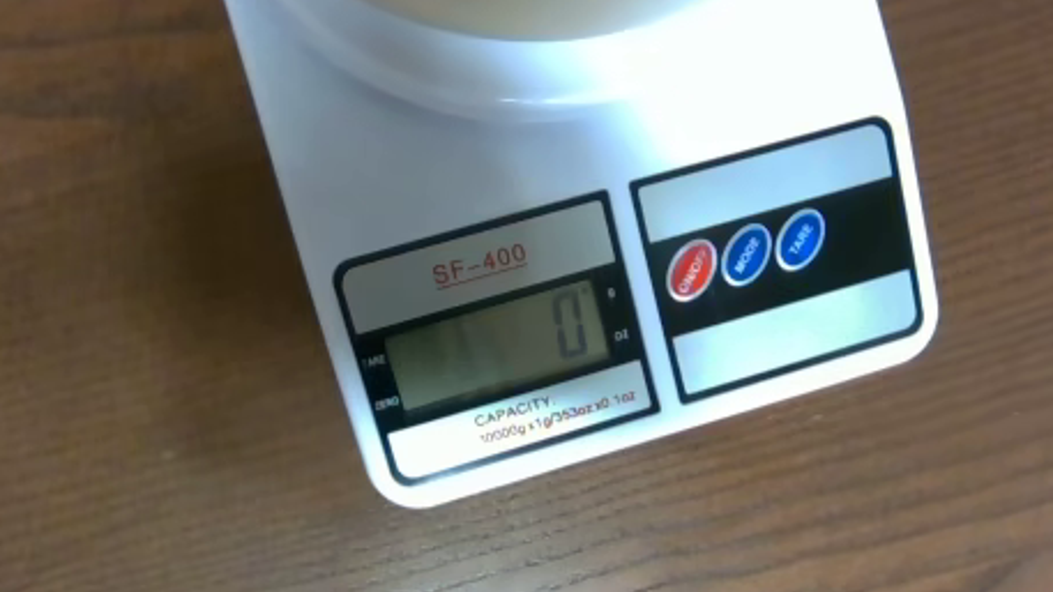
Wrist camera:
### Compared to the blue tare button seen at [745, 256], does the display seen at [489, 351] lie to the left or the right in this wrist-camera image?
left

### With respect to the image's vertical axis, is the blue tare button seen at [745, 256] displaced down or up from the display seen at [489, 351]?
up

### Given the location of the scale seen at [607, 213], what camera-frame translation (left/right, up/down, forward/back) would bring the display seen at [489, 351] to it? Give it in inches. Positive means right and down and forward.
1.1, -1.3, 0.0

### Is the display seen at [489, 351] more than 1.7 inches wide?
Nope.

